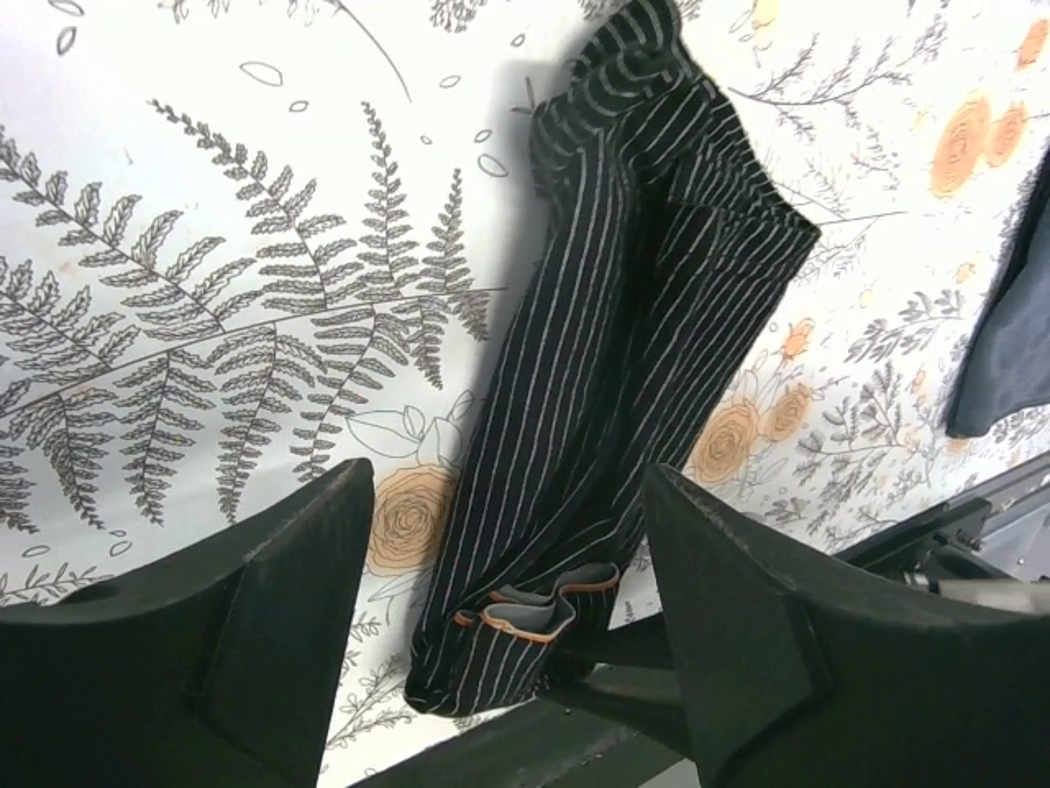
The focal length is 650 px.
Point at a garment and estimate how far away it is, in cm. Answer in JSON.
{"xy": [676, 247], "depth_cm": 18.9}
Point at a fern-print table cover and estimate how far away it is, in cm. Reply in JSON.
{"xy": [271, 214], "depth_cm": 14.5}
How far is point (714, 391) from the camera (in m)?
0.230
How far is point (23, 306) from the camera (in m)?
0.127
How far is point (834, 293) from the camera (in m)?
0.280
